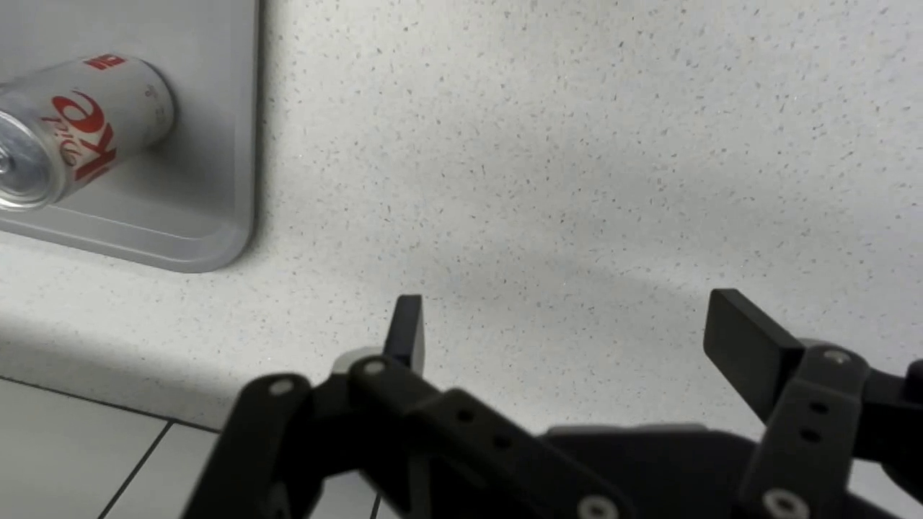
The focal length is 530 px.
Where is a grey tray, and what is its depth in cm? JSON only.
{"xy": [161, 215], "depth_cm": 37.1}
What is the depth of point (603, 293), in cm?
37.5
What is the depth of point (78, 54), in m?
0.32
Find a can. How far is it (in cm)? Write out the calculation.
Pixel: (84, 110)
Edge pixels: (56, 66), (94, 178)
Size in the image = √((94 − 56)² + (178 − 66)²) = 118 px
True size ≈ 6.0 cm
Depth = focal length × true size ÷ size in the image = 530 × 6.0 ÷ 118 = 26.9 cm
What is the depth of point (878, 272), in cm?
34.6
